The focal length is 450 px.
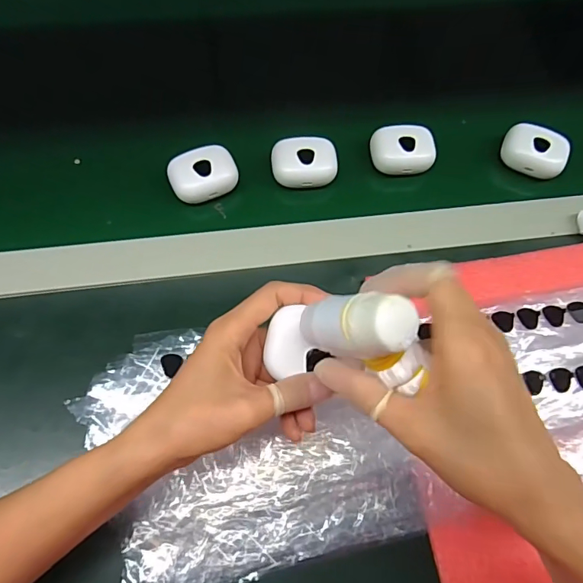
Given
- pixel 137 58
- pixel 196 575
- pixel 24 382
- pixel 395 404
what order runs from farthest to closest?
pixel 137 58, pixel 24 382, pixel 196 575, pixel 395 404

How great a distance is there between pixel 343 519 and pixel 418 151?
0.317 metres

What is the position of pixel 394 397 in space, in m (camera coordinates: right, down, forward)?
(0.047, 0.048, 0.201)

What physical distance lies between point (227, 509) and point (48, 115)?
2.098ft

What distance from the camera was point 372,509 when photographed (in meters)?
0.305

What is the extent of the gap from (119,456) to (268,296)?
11.0cm

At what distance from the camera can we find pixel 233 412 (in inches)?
8.62

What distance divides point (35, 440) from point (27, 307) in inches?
3.99

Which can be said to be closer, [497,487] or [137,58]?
[497,487]

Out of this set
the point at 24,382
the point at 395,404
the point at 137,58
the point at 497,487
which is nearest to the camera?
the point at 497,487

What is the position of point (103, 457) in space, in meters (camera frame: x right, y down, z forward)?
(-0.093, 0.082, 0.221)

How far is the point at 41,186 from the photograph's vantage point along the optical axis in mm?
693

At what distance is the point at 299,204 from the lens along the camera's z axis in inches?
17.14

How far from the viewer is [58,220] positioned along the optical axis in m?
0.705

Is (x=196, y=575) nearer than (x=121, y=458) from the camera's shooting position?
No

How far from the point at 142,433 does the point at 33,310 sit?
185mm

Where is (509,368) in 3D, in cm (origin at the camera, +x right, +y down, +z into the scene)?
(9.3, 3.3, 19.0)

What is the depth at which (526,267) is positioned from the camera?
37.3 centimetres

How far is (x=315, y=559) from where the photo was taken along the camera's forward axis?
294mm

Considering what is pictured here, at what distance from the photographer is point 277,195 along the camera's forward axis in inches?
17.18

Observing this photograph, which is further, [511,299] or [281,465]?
[511,299]

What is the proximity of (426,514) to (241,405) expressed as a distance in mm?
172

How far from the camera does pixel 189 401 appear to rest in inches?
8.80
